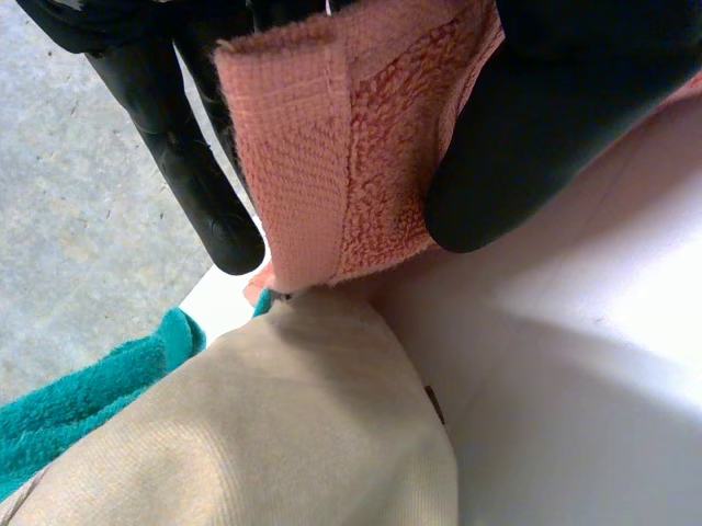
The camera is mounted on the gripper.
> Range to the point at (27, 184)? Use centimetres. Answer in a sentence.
Measured from the camera, the point at (27, 184) is 52.7 centimetres away.
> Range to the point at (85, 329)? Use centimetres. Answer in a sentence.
Measured from the camera, the point at (85, 329) is 58.1 centimetres away.
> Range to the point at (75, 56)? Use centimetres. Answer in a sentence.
Measured from the camera, the point at (75, 56) is 52.8 centimetres away.
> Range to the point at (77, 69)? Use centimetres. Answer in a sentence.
Measured from the camera, the point at (77, 69) is 53.2 centimetres away.
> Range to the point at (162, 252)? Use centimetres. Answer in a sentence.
Measured from the camera, the point at (162, 252) is 61.3 centimetres away.
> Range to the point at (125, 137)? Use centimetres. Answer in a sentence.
Measured from the camera, the point at (125, 137) is 56.9 centimetres away.
